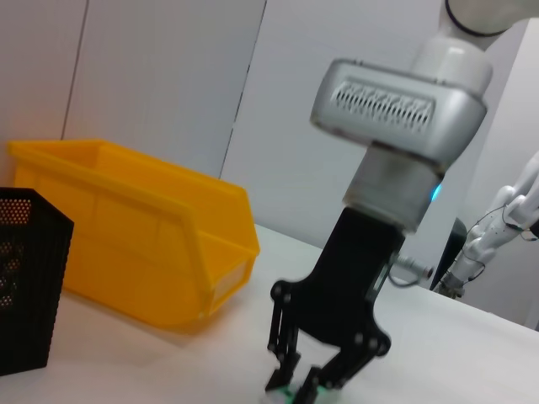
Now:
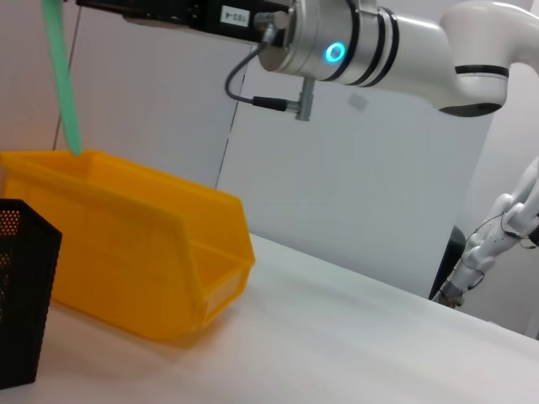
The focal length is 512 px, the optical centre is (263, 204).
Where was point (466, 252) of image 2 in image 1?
[467, 244]
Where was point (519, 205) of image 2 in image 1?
[520, 198]
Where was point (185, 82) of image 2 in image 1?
[191, 72]
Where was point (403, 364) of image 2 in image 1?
[405, 353]
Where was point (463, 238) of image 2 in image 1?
[465, 230]
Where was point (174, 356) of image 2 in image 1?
[181, 343]
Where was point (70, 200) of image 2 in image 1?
[79, 189]
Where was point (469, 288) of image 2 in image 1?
[470, 279]
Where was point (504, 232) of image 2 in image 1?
[506, 224]
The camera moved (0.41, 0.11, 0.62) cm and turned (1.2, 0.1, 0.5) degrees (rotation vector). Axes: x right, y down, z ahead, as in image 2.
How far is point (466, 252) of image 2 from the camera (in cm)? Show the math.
Match in image 1: (467, 244)
Lens distortion: small
With the camera's turn undone = (467, 244) rotated by (-1.2, -0.1, -0.5) degrees = (467, 253)
Parallax in x = 467 - 466 = 1 px, too small to triangulate
Estimated depth ≈ 194.3 cm
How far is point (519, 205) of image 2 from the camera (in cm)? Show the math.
Match in image 1: (520, 198)
Lens distortion: small
With the camera's turn undone = (520, 198) rotated by (-1.2, -0.1, -0.5) degrees = (519, 206)
Parallax in y = 206 - 205 = 1 px, too small to triangulate
Estimated depth ≈ 185.7 cm
